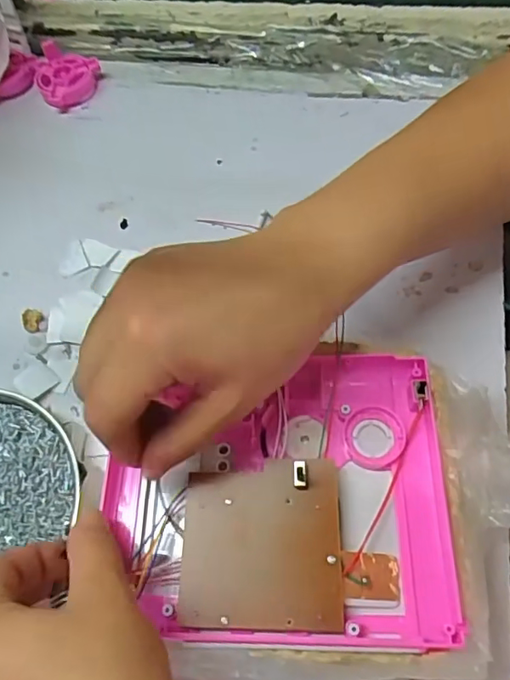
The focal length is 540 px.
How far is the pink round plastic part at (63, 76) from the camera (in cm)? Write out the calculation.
Edges: (35, 68), (95, 92)
Actual span ≈ 5.5 cm
Span in pixels = √((95 − 35)² + (92 − 68)²) = 65 px
Depth = focal length × actual span / span in pixels = 540 × 5.5 / 65 = 45.7 cm
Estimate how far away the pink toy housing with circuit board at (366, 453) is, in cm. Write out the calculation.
Edges: (100, 506), (449, 506)
Actual span ≈ 17.0 cm
Span in pixels = 449 − 100 = 349 px
Depth = focal length × actual span / span in pixels = 540 × 17.0 / 349 = 26.3 cm
